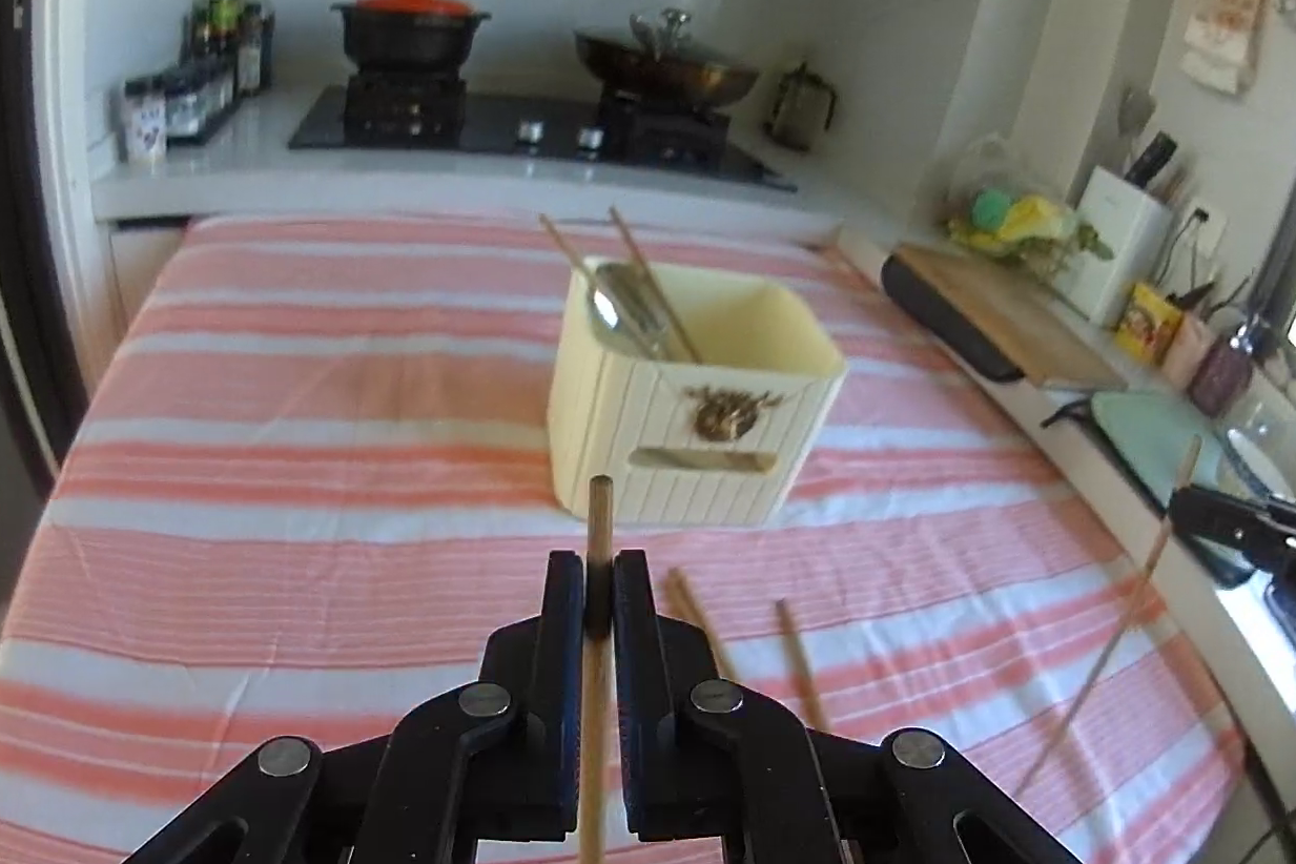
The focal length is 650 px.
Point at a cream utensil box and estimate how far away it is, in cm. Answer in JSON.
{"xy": [710, 441], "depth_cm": 37.6}
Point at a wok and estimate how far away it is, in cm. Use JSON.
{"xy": [657, 62], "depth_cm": 86.7}
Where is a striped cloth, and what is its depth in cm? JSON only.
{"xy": [301, 508], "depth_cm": 36.6}
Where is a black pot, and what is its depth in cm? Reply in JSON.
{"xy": [383, 38], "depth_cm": 80.2}
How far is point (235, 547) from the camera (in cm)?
33.1
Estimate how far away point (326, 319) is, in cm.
53.1
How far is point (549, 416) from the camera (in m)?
0.463
